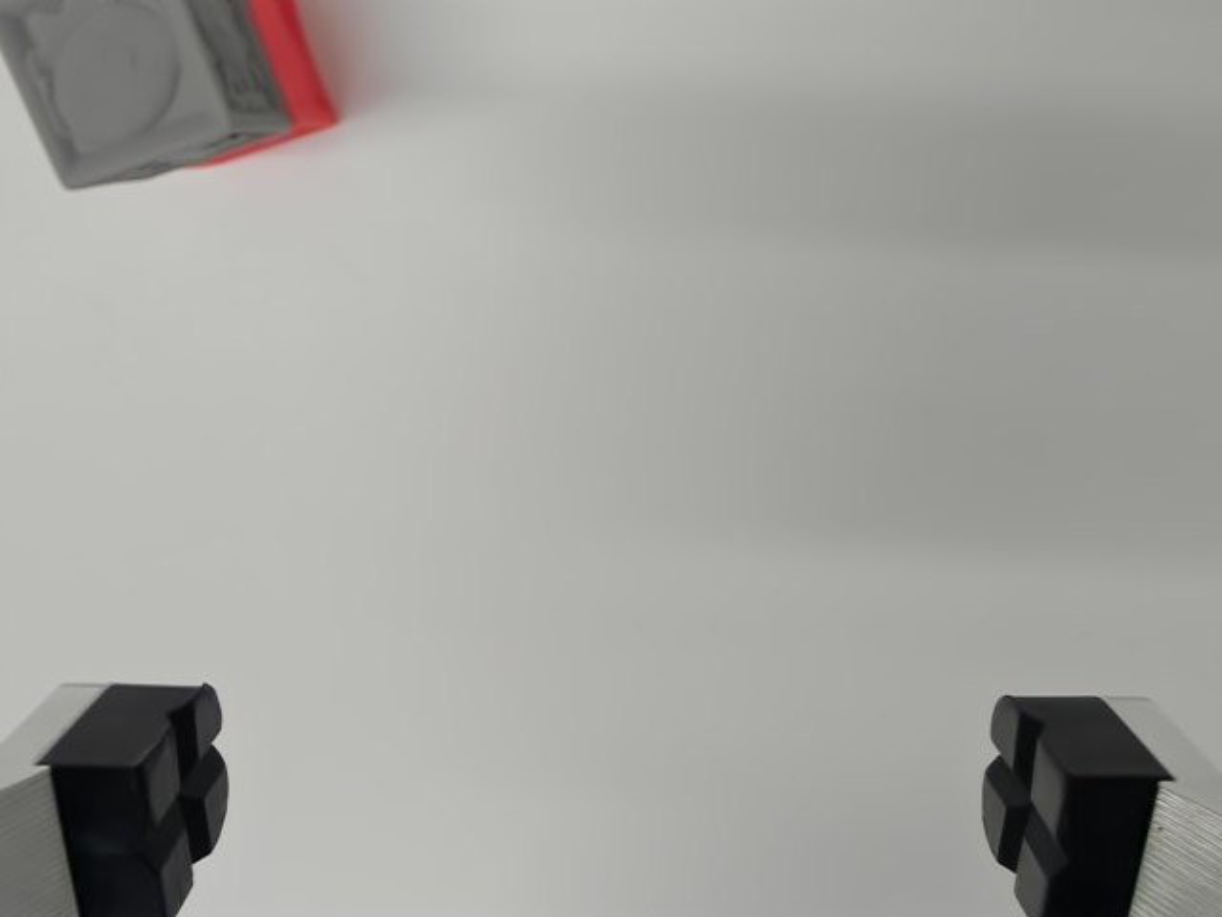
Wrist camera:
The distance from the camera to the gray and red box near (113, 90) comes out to 27.2 cm.
